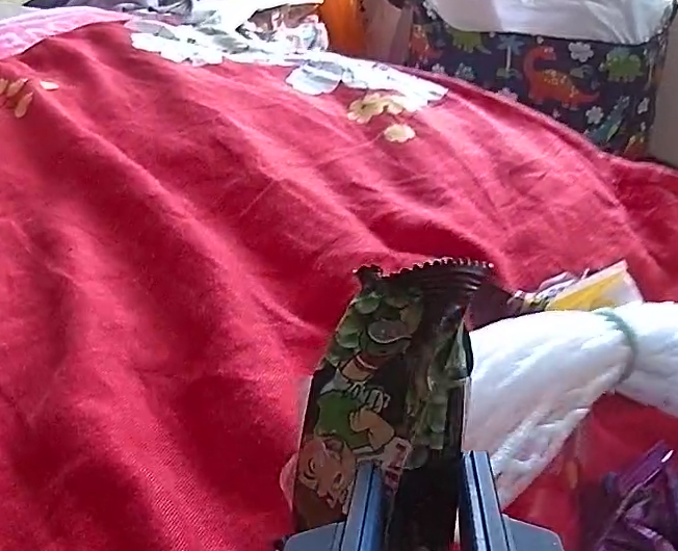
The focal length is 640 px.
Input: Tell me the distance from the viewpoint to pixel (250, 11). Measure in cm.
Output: 120.3 cm
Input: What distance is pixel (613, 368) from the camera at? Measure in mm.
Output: 156 mm
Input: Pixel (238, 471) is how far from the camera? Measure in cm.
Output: 16.8 cm
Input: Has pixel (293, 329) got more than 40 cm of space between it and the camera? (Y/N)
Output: N
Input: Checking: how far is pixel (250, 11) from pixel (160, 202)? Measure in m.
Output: 1.071 m
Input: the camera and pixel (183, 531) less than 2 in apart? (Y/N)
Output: N
